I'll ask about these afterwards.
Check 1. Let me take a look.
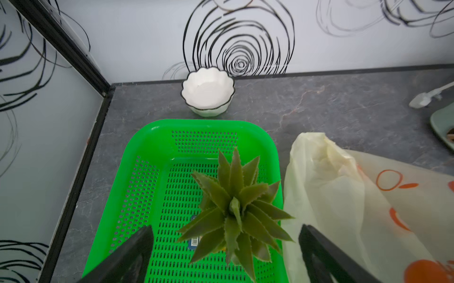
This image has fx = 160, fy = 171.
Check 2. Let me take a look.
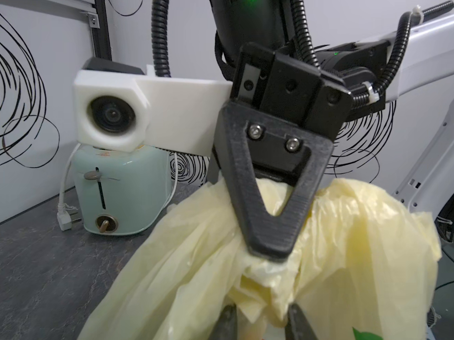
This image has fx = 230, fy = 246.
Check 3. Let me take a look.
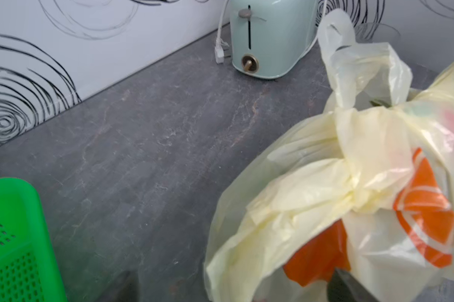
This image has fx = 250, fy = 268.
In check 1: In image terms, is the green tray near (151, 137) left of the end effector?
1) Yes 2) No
1

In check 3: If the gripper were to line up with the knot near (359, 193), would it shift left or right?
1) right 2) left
1

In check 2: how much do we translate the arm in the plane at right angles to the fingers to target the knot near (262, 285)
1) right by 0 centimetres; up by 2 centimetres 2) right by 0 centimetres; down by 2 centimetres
1

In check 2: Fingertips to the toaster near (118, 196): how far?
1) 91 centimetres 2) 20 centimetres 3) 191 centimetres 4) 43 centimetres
4

